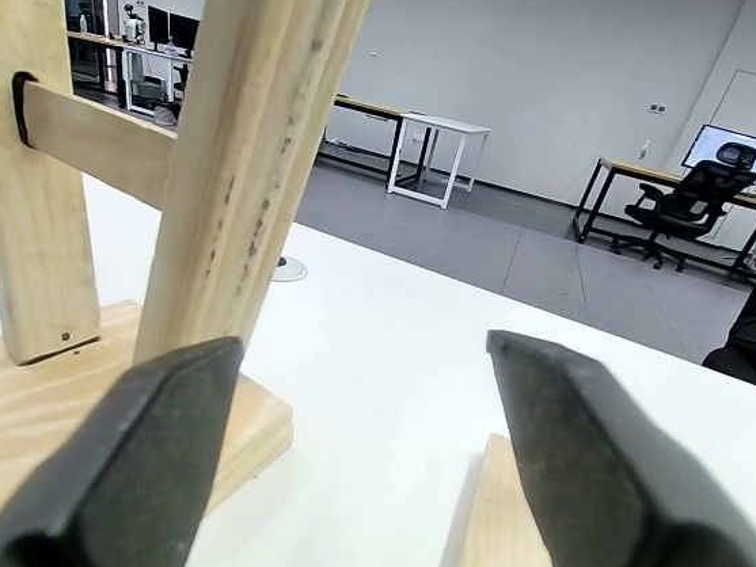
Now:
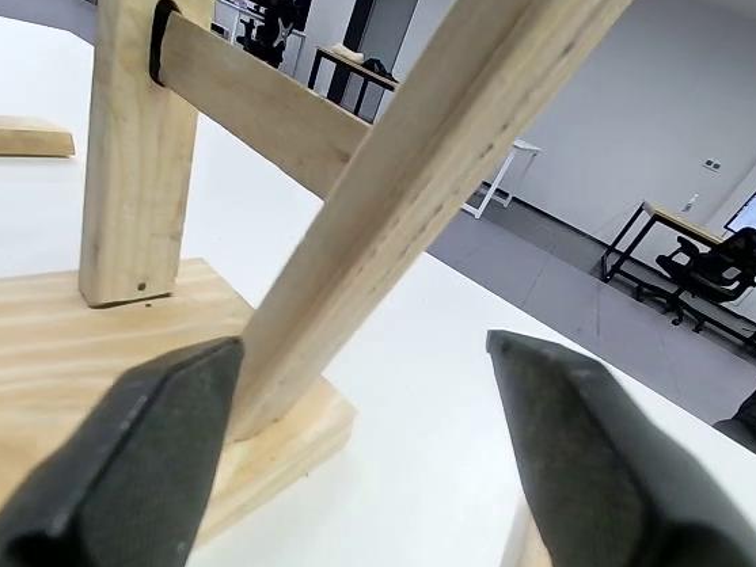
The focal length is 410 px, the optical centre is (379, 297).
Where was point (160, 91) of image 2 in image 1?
[35, 153]
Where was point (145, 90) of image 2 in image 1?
[21, 155]
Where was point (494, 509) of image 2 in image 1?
[449, 470]
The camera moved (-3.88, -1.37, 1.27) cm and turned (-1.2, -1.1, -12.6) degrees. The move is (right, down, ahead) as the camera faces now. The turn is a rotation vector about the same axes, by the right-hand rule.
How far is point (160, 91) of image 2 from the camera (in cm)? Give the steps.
Match in image 1: (35, 153)
Lens distortion: small
With the camera's turn undone = (35, 153) rotated by (1.2, 1.1, 12.6) degrees = (85, 75)
Parallax in x = 85 − 160 = -75 px
Pixels from centre = 85 − 379 = -294 px
Depth = (focal length × move right − pixels from centre × move ahead) / parallax = (410 × (-3.88) − (-294) × 1.27) / (-75) = (-1590.8 − (-373.38)) / (-75) = -1217.42 / (-75) = 16.2 cm
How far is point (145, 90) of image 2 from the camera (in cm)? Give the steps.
Match in image 1: (21, 155)
Lens distortion: small
With the camera's turn undone = (21, 155) rotated by (1.2, 1.1, 12.6) degrees = (71, 74)
Parallax in x = 71 − 145 = -74 px
Pixels from centre = 71 − 379 = -308 px
Depth = (focal length × move right − pixels from centre × move ahead) / parallax = (410 × (-3.88) − (-308) × 1.27) / (-74) = (-1590.8 − (-391.16)) / (-74) = -1199.64 / (-74) = 16.2 cm
